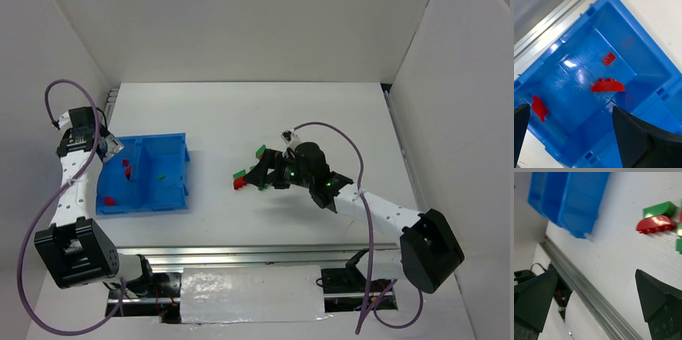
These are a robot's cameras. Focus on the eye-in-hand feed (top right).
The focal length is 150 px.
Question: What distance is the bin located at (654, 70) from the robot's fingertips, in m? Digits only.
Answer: 0.159

